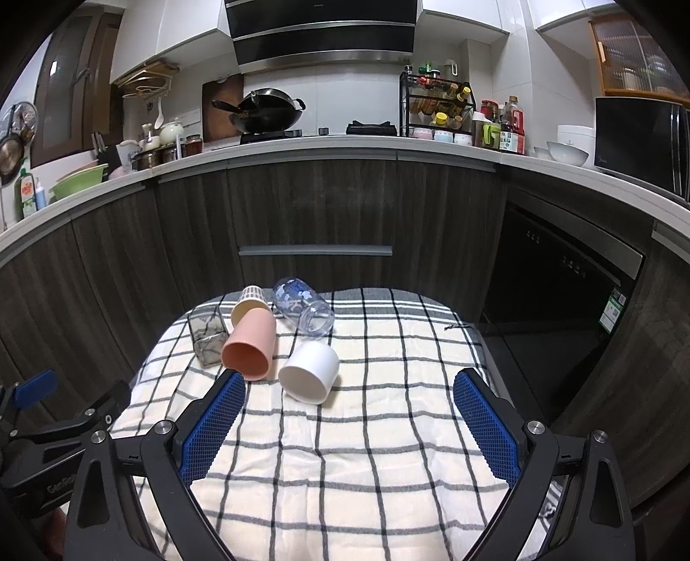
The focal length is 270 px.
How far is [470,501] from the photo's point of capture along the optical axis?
0.647 feet

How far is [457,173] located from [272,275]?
78.9 cm

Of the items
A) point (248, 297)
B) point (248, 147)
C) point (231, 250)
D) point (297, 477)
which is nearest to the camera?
point (297, 477)

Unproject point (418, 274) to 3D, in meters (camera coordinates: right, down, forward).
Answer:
(0.266, -0.084, 0.996)

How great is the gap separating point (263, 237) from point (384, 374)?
29.82 inches

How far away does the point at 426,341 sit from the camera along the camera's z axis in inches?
17.10

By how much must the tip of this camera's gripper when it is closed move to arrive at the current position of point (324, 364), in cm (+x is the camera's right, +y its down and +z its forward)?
(-3.1, 4.7, 19.1)

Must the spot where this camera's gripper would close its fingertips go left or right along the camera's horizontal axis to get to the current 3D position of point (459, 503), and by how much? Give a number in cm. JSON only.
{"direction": "right", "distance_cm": 11.4}

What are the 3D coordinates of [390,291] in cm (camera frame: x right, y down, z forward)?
(9.1, -1.2, 57.7)

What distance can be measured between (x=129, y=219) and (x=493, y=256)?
1410mm

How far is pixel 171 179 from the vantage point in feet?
2.644

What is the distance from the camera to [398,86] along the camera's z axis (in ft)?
3.429

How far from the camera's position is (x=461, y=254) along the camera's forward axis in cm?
93.8

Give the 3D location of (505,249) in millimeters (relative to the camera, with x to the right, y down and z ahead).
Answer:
(558, -169, 821)

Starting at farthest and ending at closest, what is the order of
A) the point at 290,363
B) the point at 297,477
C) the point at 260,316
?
the point at 260,316 > the point at 290,363 > the point at 297,477

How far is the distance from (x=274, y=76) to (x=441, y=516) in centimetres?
171.2

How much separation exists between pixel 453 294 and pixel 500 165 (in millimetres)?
544

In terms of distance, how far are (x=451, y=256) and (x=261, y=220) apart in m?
0.718

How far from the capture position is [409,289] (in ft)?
3.381

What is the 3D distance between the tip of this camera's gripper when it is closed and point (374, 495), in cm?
19.6

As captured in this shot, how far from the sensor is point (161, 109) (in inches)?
38.90

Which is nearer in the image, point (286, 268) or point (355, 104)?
point (286, 268)

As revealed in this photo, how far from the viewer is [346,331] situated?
0.464m

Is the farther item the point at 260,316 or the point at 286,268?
the point at 286,268

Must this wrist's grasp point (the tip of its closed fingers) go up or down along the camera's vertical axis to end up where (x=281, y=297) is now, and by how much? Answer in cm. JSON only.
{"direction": "up", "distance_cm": 3.6}

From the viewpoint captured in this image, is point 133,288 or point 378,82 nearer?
point 133,288

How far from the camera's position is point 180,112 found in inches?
42.01
